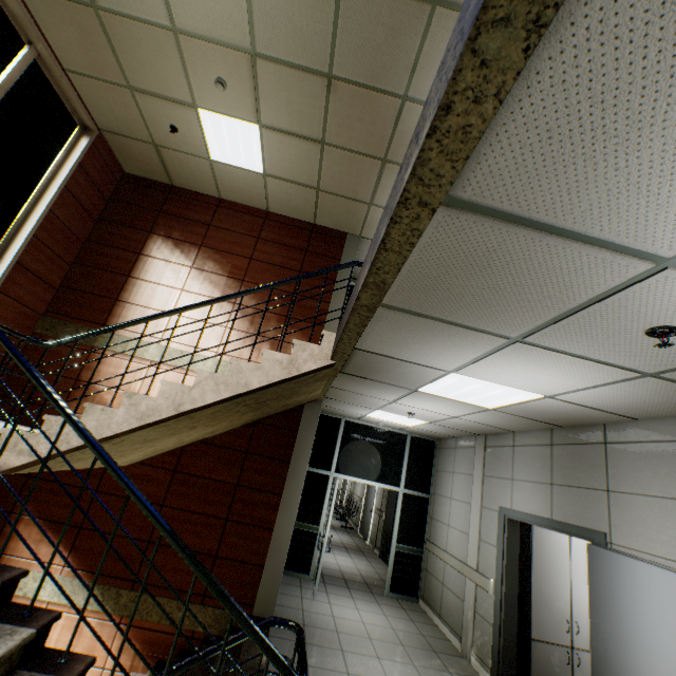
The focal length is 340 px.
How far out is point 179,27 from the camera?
420 cm

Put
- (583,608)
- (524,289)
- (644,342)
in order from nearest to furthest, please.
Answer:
(524,289)
(644,342)
(583,608)

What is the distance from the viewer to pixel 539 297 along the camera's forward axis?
5.90ft

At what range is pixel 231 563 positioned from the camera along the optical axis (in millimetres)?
5051

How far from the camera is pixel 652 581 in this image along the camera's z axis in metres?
2.61

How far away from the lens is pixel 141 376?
5727 millimetres

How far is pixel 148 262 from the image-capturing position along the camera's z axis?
639 cm

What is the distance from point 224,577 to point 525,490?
453cm

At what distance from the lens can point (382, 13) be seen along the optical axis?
143 inches

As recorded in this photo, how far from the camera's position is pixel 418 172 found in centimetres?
114

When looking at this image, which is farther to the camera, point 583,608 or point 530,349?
point 583,608

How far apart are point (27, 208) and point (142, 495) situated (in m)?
5.53

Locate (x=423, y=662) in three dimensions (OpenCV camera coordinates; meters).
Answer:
(1.17, 4.46, 4.64)

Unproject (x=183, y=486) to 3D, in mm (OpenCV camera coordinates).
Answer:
(-2421, 2322, 5289)

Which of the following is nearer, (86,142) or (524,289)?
(524,289)

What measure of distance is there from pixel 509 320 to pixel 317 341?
4.49m

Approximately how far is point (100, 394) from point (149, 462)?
140cm

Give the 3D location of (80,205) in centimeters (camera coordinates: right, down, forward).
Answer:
(-459, -237, 603)

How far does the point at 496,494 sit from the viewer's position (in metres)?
5.33

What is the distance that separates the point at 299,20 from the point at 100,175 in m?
4.73

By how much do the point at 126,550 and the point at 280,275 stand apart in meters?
5.07

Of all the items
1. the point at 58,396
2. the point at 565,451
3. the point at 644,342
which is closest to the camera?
the point at 644,342

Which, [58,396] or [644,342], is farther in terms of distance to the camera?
[58,396]
